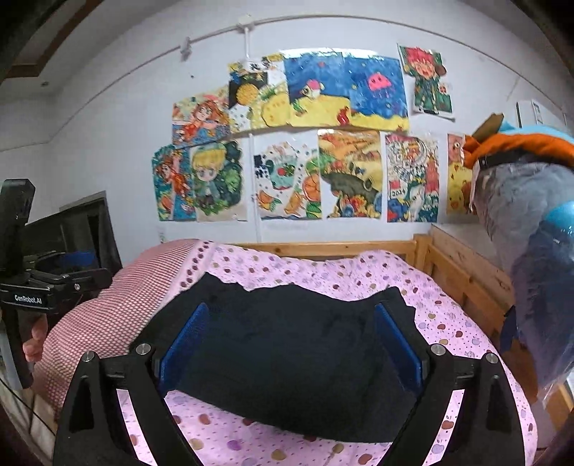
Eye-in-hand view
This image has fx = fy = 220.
The camera is separated from the spot at pixel 243,274 by 25.8 inches.
The direct distance between the spot at pixel 243,274 and the spot at pixel 345,71 works out to 33.5 inches.
From where the picture was taken, the spot at pixel 331,128 is about 30.4 inches away.
Straight-line distance, the spot at pixel 259,160 to the spot at pixel 333,425: 34.4 inches.
